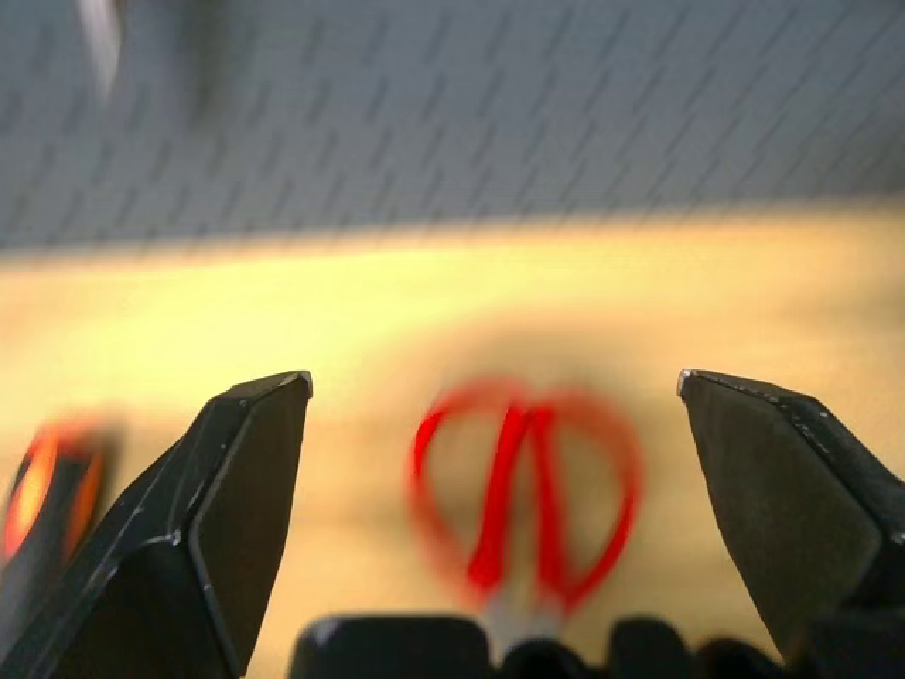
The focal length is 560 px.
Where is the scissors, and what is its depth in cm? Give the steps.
Location: (529, 420)
Edges: (455, 391), (599, 584)
Apparent size = sqrt((599 - 455)^2 + (584 - 391)^2) = 241 px
Physical size ≈ 9.2 cm
Depth = focal length * physical size / apparent size = 560 * 9.2 / 241 = 21.4 cm
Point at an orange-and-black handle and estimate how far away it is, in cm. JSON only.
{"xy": [54, 494], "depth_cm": 19.1}
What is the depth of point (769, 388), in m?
0.09
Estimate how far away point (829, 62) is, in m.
0.25
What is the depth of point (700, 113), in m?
0.26
